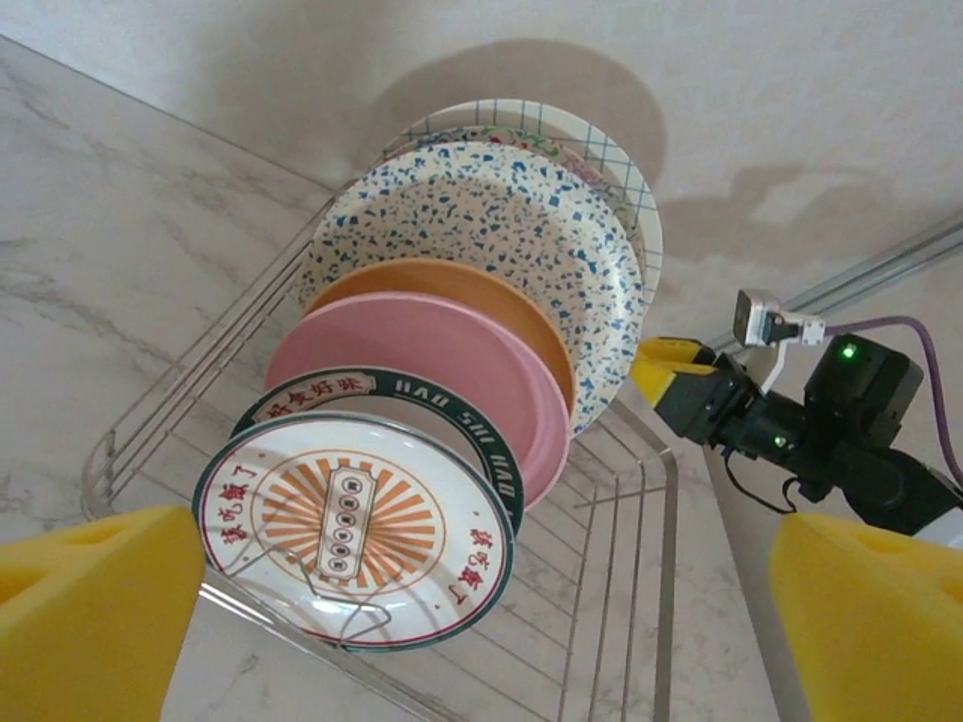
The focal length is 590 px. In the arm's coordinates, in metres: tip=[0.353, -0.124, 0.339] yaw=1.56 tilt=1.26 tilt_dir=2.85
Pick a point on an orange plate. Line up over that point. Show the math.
Orange plate: at (446, 279)
Spot straight below the gripper: (71, 704)
Offset right in the picture ≈ 0.083 m
Offset up in the picture ≈ 0.213 m
Picture right, in the arm's axes = (cos(yaw), sin(yaw)) = (cos(1.56), sin(1.56)) = (0.011, 1.000)
Picture up, in the arm's axes = (-sin(yaw), cos(yaw)) = (-1.000, 0.011)
Move = offset right × picture right + offset up × picture up = 0.083 × (0.011, 1.000) + 0.213 × (-1.000, 0.011) = (-0.212, 0.085) m
New position = tip + move = (0.353, -0.124) + (-0.212, 0.085) = (0.141, -0.039) m
Length of the move = √((-0.212)² + 0.085²) = 0.228 m
Lined up before moving (within 0.02 m)? 0.228 ≥ 0.02, so no
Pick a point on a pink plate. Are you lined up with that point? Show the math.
Pink plate: at (419, 334)
Spot straight below the gripper: (71, 704)
Offset right in the picture ≈ 0.080 m
Offset up in the picture ≈ 0.181 m
Picture right, in the arm's axes = (cos(yaw), sin(yaw)) = (cos(1.56), sin(1.56)) = (0.011, 1.000)
Picture up, in the arm's axes = (-sin(yaw), cos(yaw)) = (-1.000, 0.011)
Move = offset right × picture right + offset up × picture up = 0.080 × (0.011, 1.000) + 0.181 × (-1.000, 0.011) = (-0.180, 0.082) m
New position = tip + move = (0.353, -0.124) + (-0.180, 0.082) = (0.173, -0.042) m
Length of the move = √((-0.180)² + 0.082²) = 0.198 m
Lined up (within 0.02 m)? 0.198 ≥ 0.02, so no
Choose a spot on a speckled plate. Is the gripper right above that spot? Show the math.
Speckled plate: at (489, 206)
Spot straight below the gripper: (71, 704)
Offset right in the picture ≈ 0.112 m
Offset up in the picture ≈ 0.295 m
Picture right, in the arm's axes = (cos(yaw), sin(yaw)) = (cos(1.56), sin(1.56)) = (0.011, 1.000)
Picture up, in the arm's axes = (-sin(yaw), cos(yaw)) = (-1.000, 0.011)
Move = offset right × picture right + offset up × picture up = 0.112 × (0.011, 1.000) + 0.295 × (-1.000, 0.011) = (-0.294, 0.115) m
New position = tip + move = (0.353, -0.124) + (-0.294, 0.115) = (0.059, -0.009) m
Length of the move = √((-0.294)² + 0.115²) = 0.316 m
Lined up (within 0.02 m)? 0.316 ≥ 0.02, so no
